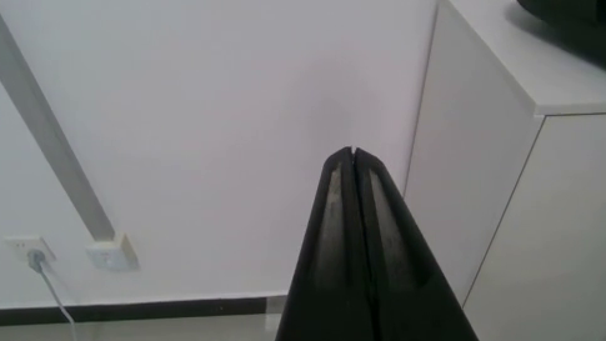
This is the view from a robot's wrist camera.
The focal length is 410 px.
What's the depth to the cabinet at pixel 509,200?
about 37.2 centimeters
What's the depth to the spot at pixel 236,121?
about 66.7 centimeters
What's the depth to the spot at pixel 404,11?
about 55.6 centimeters
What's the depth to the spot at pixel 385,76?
about 61.6 centimeters
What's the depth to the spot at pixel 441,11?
about 52.8 centimeters
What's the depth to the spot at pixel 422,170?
about 64.5 centimeters
